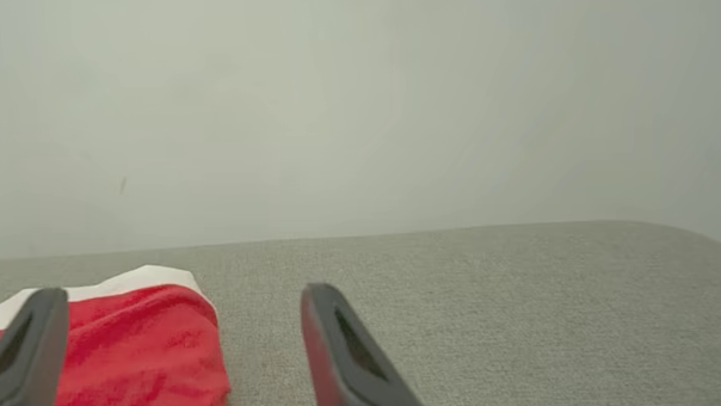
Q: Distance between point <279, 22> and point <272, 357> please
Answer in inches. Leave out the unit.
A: 14.6
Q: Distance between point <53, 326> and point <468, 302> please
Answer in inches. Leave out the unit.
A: 12.7
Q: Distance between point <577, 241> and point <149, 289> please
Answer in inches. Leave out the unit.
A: 13.2
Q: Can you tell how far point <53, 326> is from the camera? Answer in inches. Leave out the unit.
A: 3.5
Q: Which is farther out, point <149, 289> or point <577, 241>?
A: point <577, 241>
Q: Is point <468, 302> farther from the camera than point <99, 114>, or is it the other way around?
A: point <99, 114>
